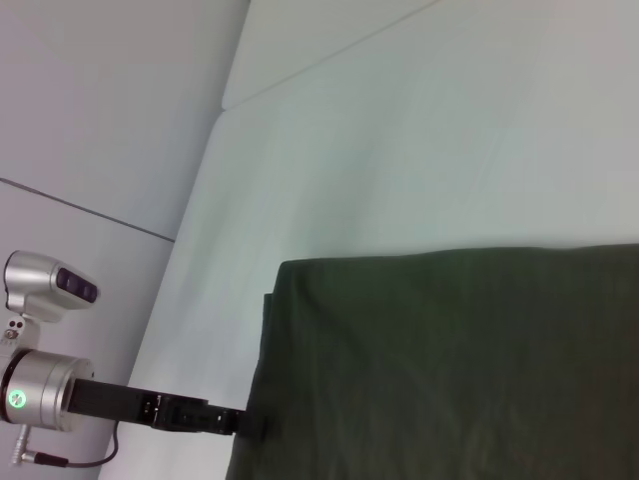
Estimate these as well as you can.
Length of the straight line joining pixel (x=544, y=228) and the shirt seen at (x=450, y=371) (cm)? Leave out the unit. 9.7
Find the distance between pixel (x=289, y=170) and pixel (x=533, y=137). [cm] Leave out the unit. 32.6
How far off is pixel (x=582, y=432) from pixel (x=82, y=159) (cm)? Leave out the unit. 75.0
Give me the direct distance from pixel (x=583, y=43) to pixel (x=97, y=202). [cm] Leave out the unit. 68.6
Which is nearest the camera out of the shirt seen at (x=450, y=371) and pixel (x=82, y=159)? shirt seen at (x=450, y=371)
